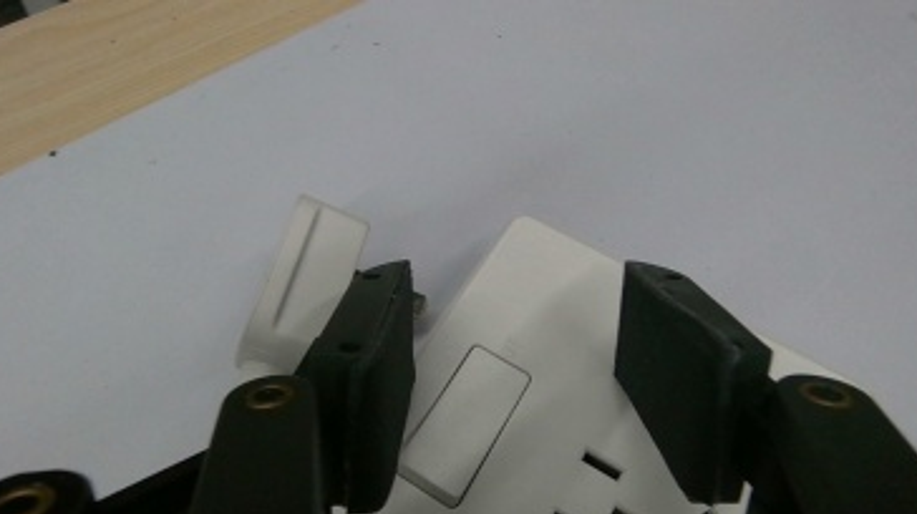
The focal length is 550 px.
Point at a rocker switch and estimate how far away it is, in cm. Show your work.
Location: (467, 422)
Opposite edges: (423, 489), (503, 358)
Apparent size = √((503 − 423)² + (489 − 358)²) = 153 px
Physical size ≈ 2.9 cm
Depth = focal length × physical size / apparent size = 550 × 2.9 / 153 = 10.4 cm
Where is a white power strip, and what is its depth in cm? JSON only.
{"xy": [540, 416], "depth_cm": 10.5}
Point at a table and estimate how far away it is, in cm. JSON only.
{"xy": [764, 152], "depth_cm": 16.4}
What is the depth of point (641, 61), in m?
0.180
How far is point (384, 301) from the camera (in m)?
0.087
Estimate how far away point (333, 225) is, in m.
0.114
